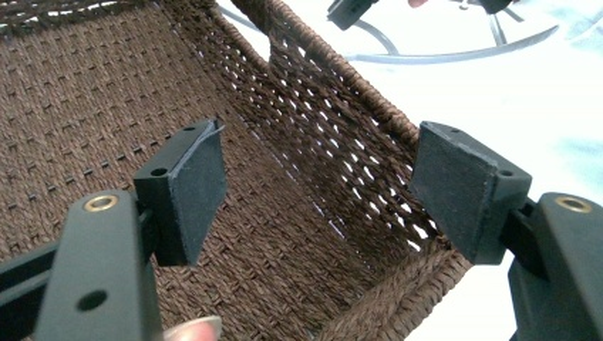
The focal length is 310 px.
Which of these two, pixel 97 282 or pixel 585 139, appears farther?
pixel 585 139

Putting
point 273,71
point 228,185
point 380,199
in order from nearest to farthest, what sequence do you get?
point 380,199 → point 273,71 → point 228,185

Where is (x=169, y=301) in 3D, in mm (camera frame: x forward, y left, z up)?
(186, 79, -81)

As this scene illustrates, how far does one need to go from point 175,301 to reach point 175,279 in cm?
1.4

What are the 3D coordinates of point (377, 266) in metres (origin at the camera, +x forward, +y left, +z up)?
(0.202, -0.051, -0.063)

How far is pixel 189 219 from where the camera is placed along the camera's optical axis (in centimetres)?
8.4

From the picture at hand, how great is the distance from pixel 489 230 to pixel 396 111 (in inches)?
2.66

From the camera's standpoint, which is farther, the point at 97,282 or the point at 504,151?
the point at 504,151

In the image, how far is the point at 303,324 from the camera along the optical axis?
19.0cm

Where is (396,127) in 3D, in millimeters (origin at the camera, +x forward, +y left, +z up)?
(134, -42, 19)

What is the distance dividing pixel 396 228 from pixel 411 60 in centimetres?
25.2

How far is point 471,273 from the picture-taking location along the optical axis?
23.2cm

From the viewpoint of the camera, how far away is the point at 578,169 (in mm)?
304

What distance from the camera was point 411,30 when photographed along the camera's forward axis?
385mm

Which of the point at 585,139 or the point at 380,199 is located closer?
the point at 380,199

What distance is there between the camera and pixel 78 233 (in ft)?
0.21

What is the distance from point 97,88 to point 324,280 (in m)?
0.25

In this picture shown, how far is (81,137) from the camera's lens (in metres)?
0.24

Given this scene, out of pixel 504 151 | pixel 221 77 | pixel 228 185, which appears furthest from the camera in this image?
pixel 504 151

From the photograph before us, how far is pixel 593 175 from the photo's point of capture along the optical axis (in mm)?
302

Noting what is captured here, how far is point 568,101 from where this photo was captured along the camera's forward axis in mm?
358

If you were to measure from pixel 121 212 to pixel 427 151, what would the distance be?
9.2 centimetres

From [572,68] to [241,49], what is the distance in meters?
0.43
